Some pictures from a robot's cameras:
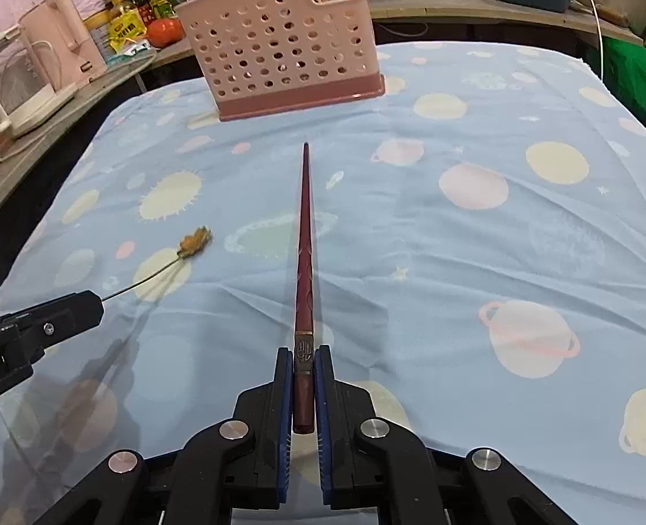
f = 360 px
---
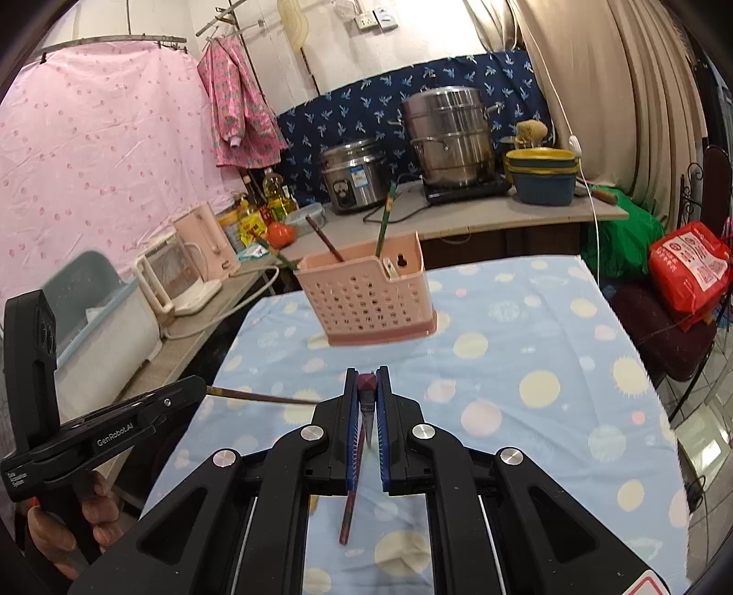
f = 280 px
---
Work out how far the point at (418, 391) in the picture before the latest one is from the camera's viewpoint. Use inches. Roughly 5.7 inches.
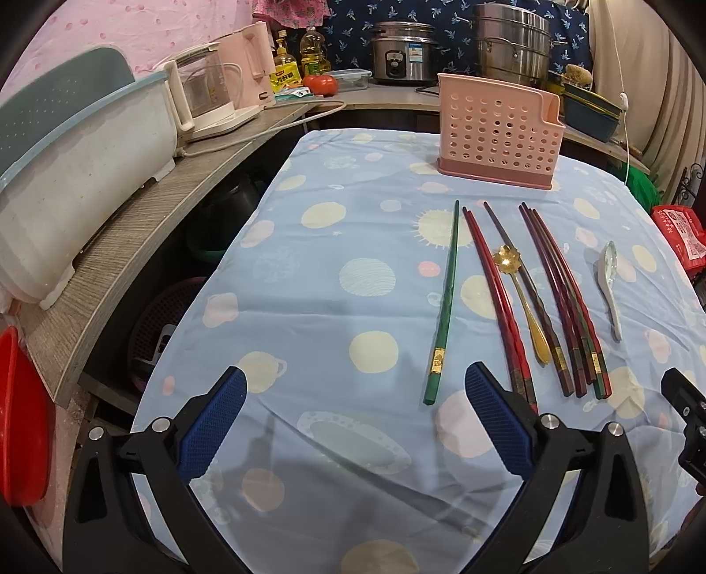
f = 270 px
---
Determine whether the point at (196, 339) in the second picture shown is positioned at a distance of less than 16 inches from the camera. no
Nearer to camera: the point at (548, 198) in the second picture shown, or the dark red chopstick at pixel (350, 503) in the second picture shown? the dark red chopstick at pixel (350, 503) in the second picture shown
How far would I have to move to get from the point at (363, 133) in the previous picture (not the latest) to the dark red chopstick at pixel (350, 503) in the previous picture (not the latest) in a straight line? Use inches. I get 49.7 inches.
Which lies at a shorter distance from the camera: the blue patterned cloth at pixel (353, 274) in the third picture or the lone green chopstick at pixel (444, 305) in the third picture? The lone green chopstick, I think.
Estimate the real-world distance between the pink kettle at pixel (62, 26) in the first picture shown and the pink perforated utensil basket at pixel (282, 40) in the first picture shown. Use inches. It's about 23.1 inches.
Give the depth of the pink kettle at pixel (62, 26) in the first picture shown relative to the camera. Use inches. 18.3 inches or so.
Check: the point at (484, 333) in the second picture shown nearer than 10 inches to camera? no
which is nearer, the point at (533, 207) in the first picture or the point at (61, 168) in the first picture The closer one is the point at (533, 207) in the first picture.
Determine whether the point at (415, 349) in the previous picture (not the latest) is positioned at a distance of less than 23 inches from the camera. yes
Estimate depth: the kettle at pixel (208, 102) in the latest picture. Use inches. 16.1 inches.
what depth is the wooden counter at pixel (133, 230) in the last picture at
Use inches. It's about 9.6 inches away.
